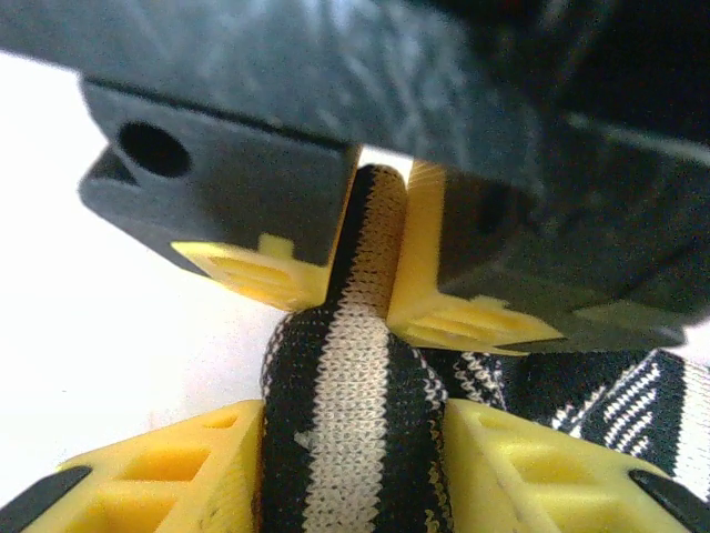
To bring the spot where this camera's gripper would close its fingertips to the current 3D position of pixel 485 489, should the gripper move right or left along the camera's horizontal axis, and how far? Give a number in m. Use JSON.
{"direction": "right", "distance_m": 0.019}

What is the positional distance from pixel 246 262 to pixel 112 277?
0.220 feet

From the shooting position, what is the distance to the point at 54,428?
0.312 ft

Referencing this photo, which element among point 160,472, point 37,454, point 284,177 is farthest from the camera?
point 37,454

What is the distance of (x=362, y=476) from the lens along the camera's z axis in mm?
74

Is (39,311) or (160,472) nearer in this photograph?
(160,472)

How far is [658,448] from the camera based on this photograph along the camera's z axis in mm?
107

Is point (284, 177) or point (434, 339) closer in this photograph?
point (284, 177)

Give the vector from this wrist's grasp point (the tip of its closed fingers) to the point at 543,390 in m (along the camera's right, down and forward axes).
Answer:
(0.045, -0.003, 0.012)

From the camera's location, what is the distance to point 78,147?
10.9 centimetres

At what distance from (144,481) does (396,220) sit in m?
0.057

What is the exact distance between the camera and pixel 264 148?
3.3cm

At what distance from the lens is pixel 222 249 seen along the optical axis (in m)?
0.051

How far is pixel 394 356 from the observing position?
0.079 m

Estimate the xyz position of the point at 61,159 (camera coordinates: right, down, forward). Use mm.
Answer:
(-73, -27, 108)

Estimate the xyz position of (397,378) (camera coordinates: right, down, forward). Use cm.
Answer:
(0.8, 2.0, 7.8)

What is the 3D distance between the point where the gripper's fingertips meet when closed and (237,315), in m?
0.041

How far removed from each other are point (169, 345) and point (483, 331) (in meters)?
0.077

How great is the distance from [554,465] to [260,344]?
7.0 cm

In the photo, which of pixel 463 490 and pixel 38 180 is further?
pixel 38 180

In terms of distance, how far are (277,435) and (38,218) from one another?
0.079 metres

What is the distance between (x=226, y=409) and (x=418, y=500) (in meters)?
0.040

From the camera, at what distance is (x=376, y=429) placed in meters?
0.075

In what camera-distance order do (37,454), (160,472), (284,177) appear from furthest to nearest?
(37,454), (160,472), (284,177)

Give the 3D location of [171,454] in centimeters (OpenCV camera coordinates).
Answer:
(-3.0, 3.1, 7.2)

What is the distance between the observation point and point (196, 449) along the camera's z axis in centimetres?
7.1
